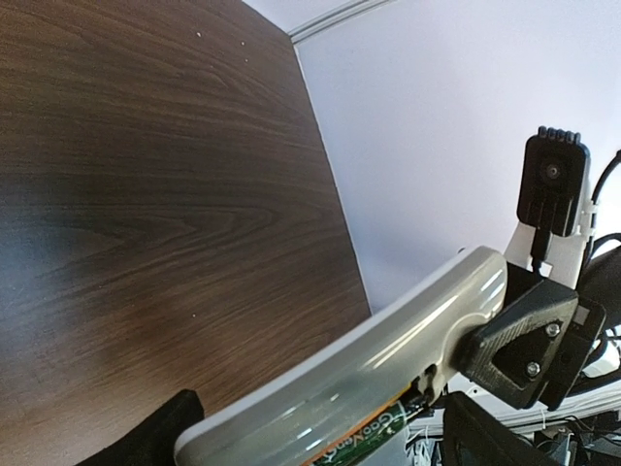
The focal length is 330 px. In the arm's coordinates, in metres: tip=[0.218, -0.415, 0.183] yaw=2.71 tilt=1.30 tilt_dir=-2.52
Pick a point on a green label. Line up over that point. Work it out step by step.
Green label: pixel (359, 446)
Spot straight below the gripper: (322, 412)
Gap right in the picture ~ 0.000 m
Gap up in the picture ~ -0.011 m
Picture right, in the arm's axes = (cos(yaw), sin(yaw)) = (cos(2.71), sin(2.71)) = (-0.908, 0.418)
Picture up, in the arm's axes = (-sin(yaw), cos(yaw)) = (-0.418, -0.908)
Move = gap right * picture right + gap up * picture up = 0.000 * (-0.908, 0.418) + (-0.011) * (-0.418, -0.908) = (0.005, 0.010) m
Target = tip + move = (0.218, -0.415) + (0.005, 0.010) = (0.223, -0.405) m
Length of the move = sqrt(0.005**2 + 0.010**2) = 0.011 m
Already lined up (within 0.02 m)? 0.011 < 0.02, so yes
